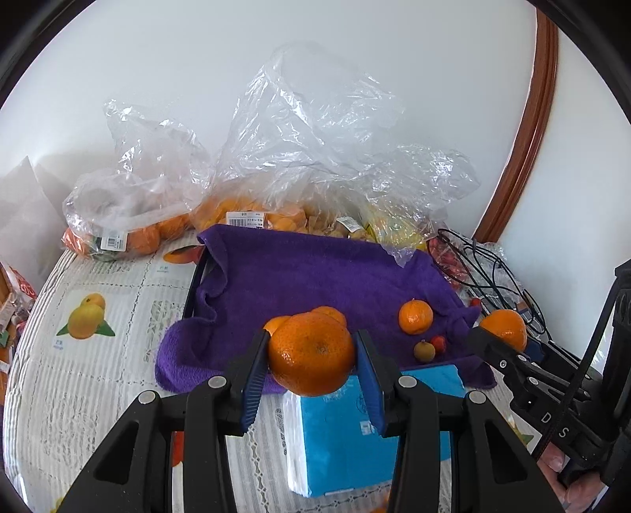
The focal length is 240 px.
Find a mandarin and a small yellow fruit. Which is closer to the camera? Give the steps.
Mandarin: pixel (311, 357), depth ≈ 9.6 cm
Small yellow fruit: pixel (424, 351), depth ≈ 24.2 cm
Depths: 9.6 < 24.2
Closer to the camera: mandarin
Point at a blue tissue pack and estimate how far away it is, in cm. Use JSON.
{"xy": [355, 438], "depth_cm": 12.6}
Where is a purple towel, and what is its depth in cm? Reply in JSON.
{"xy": [315, 276], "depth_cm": 31.9}
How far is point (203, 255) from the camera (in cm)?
26.1
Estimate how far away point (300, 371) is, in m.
0.094
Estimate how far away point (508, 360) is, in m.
0.104
